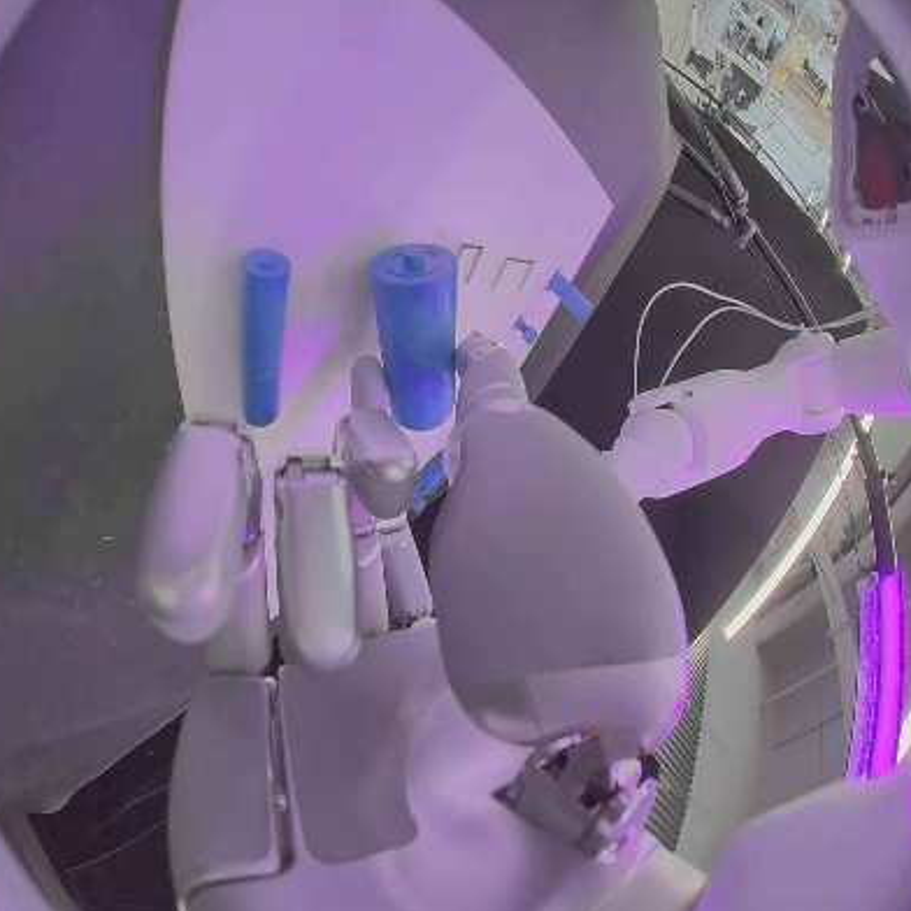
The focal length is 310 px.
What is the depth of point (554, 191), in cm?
18.3
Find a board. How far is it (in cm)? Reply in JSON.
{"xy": [338, 142], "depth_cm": 7.4}
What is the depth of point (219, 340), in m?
0.086
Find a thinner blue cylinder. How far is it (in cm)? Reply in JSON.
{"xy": [266, 333], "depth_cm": 8.3}
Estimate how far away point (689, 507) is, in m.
0.791
